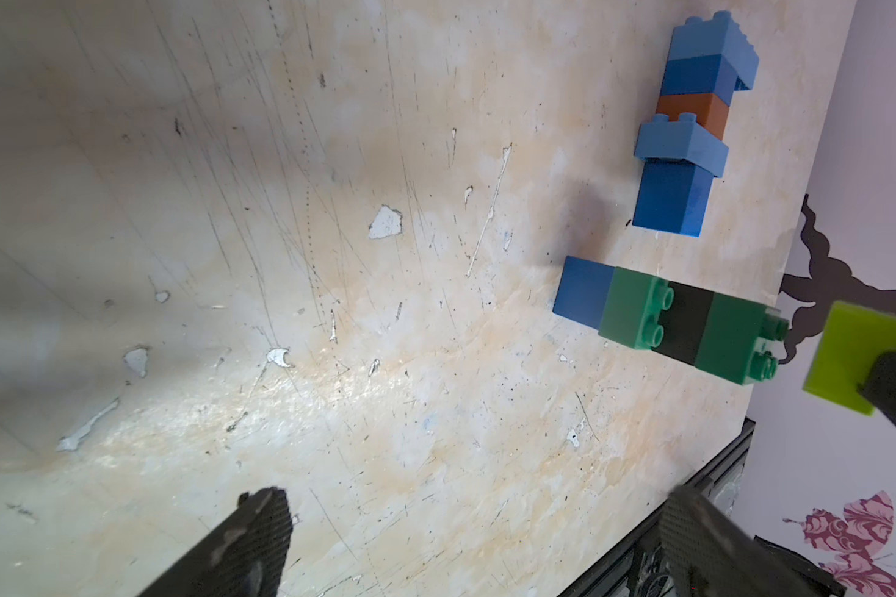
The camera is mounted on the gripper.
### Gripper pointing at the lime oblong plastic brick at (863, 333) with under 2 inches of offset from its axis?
No

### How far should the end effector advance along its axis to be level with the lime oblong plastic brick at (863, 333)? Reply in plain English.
Approx. 2.0 inches.

